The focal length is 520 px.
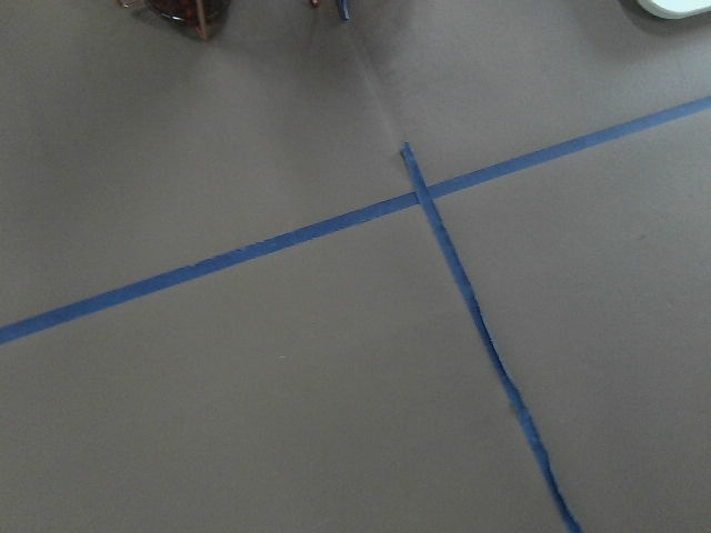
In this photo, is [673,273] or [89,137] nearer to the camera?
[89,137]

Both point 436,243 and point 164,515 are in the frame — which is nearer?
point 164,515

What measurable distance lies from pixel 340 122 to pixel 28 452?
28.4 centimetres

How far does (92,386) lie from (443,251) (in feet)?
0.781

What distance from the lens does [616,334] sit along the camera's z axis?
356mm

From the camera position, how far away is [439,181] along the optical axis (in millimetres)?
367

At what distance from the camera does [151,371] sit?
313 mm

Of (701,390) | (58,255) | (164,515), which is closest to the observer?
(164,515)

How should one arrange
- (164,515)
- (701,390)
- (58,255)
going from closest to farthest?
(164,515)
(58,255)
(701,390)

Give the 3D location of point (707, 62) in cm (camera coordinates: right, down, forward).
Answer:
(29.0, -17.0, 42.2)

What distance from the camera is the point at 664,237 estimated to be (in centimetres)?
38.0

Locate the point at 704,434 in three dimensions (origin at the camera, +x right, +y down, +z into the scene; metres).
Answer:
(0.237, 0.113, 0.348)

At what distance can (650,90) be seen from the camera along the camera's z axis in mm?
408

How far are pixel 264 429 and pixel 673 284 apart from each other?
304 millimetres

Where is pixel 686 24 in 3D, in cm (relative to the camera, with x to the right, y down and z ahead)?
(27.7, -20.5, 42.9)

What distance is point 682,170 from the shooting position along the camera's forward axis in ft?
1.298

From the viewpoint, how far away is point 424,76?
38.6cm

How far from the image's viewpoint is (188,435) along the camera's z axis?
30.8 cm

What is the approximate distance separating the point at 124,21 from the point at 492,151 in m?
0.279

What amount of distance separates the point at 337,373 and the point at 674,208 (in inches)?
11.11

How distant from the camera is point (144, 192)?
33.6 cm

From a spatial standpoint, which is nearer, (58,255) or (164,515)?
(164,515)

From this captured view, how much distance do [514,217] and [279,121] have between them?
179mm
